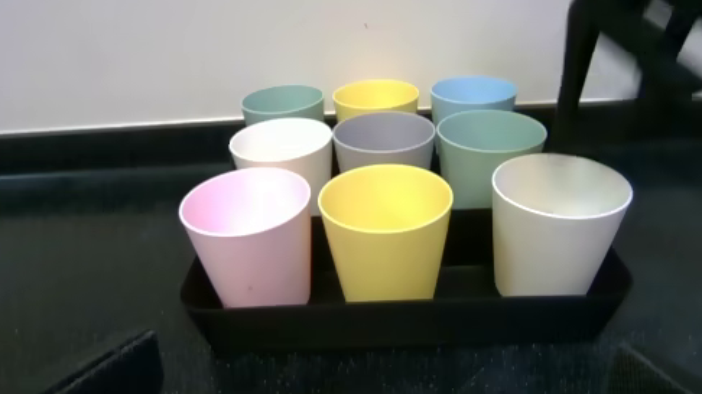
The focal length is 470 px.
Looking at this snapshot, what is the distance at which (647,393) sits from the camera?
7.3 cm

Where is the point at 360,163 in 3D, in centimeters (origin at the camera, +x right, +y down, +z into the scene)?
(0.7, -2.4, 34.1)

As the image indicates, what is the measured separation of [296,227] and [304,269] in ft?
0.113

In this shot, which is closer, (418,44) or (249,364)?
(249,364)

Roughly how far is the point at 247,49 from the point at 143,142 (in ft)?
0.507

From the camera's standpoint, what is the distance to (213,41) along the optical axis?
19.15 inches

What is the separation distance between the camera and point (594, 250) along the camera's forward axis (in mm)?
258

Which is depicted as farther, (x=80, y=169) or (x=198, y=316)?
(x=80, y=169)

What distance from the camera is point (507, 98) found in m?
0.414

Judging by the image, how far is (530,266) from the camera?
0.271 meters

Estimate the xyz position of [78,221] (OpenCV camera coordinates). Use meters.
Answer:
(-0.260, 0.024, 0.448)

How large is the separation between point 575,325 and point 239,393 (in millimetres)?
201

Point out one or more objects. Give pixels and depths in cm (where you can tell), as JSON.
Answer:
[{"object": "yellow cup", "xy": [386, 230]}, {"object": "tray", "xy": [397, 326], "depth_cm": 27.2}, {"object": "cream cup", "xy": [559, 222], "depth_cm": 24.7}, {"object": "pink cup", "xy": [249, 234], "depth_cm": 24.9}]

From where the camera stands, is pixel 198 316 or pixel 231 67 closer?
pixel 198 316

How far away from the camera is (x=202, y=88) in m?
0.511

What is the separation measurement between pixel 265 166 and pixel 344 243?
0.102 meters

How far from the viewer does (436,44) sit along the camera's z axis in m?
0.474

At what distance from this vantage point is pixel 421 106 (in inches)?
20.10
